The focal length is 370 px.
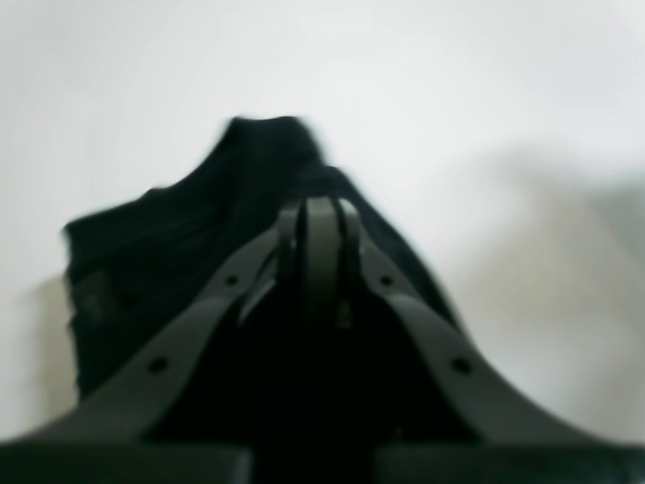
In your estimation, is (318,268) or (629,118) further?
(629,118)

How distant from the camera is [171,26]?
0.253 m

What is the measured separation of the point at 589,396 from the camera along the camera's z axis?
15.3 centimetres

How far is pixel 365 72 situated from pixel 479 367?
0.662 ft

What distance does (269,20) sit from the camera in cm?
24.6

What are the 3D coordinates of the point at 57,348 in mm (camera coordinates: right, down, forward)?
(-139, 56, 186)

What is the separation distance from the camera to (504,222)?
182 millimetres

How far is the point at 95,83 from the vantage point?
243mm

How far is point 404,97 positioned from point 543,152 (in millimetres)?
80

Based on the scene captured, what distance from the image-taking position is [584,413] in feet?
0.496

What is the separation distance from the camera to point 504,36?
220 mm

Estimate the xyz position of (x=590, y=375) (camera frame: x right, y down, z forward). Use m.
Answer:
(0.114, 0.057, 0.156)

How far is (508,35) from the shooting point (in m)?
0.220

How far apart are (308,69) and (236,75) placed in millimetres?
46

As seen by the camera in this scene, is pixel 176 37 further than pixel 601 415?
Yes

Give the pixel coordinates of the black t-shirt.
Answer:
(158,269)

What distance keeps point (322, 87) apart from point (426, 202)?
96 mm

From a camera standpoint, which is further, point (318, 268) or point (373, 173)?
point (373, 173)
